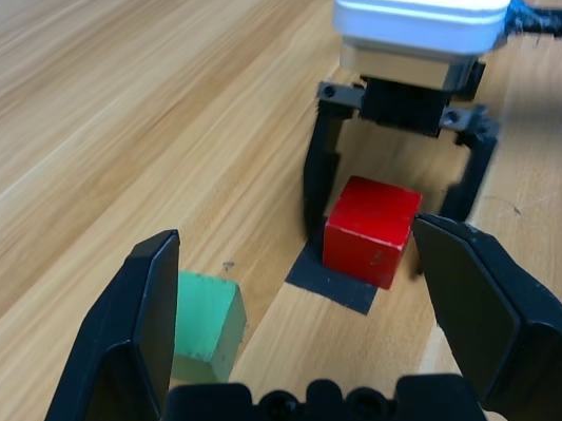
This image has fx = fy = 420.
Q1. Distance, the red block seen at x=368, y=225 to the green block seen at x=211, y=312?
A1. Just about 9.4 centimetres.

Q2. depth of the green block seen at x=211, y=312
A2. 19.1 centimetres.

Q3. would the red block seen at x=368, y=225 be more than 1.8 centimetres across
A3. Yes.

